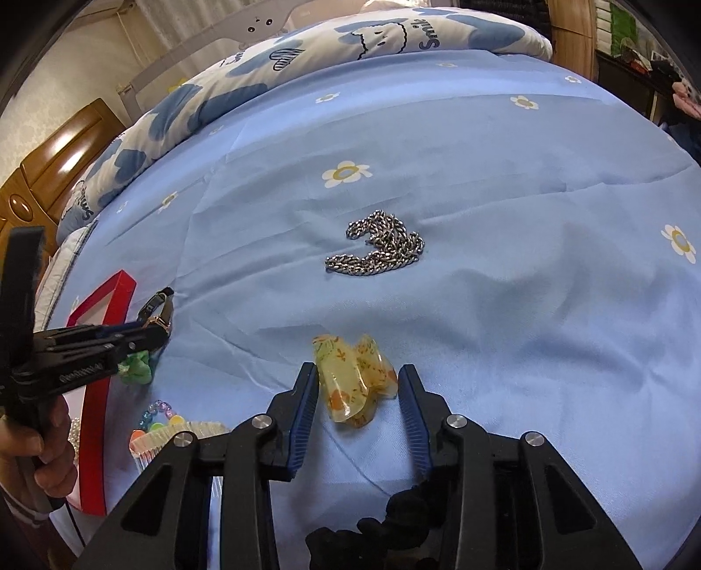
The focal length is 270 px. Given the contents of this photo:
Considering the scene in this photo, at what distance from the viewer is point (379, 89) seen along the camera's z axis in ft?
1.209

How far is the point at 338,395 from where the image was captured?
107mm

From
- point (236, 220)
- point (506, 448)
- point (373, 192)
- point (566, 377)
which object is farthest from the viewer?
point (236, 220)

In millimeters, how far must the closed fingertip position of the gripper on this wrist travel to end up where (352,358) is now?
16

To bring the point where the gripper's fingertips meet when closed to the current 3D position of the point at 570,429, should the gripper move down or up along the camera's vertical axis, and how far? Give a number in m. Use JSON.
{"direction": "down", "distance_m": 0.022}

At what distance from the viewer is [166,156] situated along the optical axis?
0.578m

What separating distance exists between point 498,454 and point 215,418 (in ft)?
0.493

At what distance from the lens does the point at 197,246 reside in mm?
239

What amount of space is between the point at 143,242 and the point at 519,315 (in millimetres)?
453

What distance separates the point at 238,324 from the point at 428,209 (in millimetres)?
158

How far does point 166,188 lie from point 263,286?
0.426m

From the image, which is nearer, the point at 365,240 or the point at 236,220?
the point at 365,240

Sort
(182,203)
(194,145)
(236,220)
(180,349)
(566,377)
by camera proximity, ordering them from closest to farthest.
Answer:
(566,377) < (180,349) < (236,220) < (182,203) < (194,145)

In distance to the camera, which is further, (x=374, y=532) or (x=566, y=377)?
(x=566, y=377)

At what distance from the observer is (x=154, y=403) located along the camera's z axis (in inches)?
6.08

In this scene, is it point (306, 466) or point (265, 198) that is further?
point (265, 198)

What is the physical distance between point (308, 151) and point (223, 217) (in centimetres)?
12.6

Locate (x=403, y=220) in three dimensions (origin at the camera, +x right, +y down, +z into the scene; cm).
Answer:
(3.4, -5.8, 18.6)

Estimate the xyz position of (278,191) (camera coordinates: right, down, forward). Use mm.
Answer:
(-79, -110, 248)

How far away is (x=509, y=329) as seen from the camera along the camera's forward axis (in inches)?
4.67

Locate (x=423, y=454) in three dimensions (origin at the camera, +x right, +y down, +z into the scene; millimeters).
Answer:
(21, 47, 72)

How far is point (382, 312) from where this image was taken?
148 mm

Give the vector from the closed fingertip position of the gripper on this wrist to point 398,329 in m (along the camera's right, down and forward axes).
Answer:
(0.021, -0.022, 0.010)

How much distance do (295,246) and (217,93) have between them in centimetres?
71.3

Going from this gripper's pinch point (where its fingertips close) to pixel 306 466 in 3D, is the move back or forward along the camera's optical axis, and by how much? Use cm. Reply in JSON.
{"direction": "back", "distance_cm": 1.9}

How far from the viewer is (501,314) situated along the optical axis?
0.123 meters

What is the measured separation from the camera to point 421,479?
0.306ft
